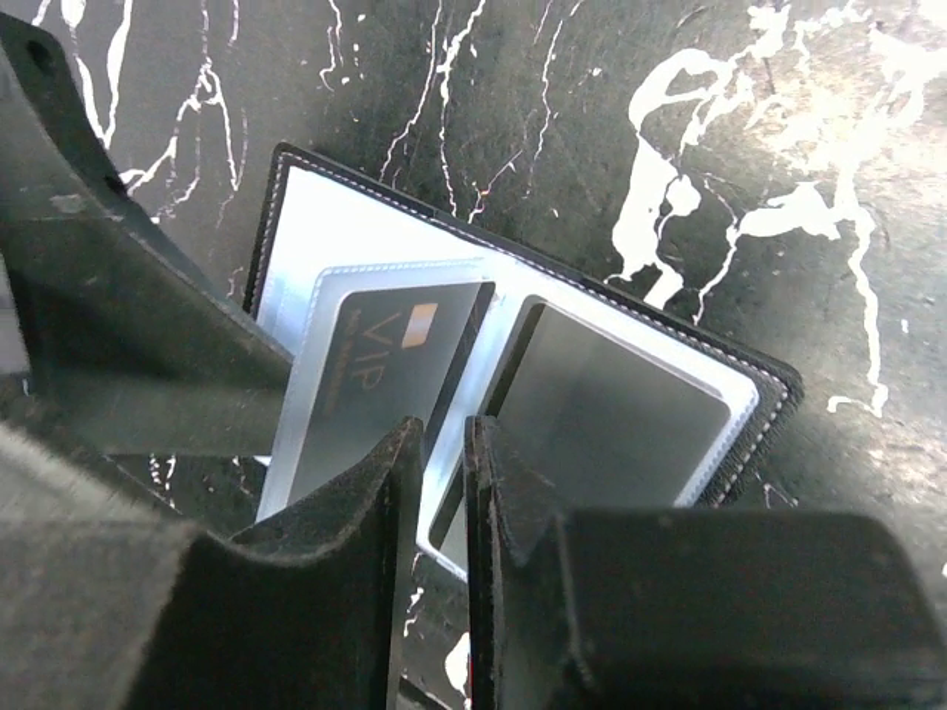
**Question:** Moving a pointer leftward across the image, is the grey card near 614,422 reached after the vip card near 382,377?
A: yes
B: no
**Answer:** B

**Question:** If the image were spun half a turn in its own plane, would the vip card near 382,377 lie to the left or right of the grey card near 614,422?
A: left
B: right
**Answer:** B

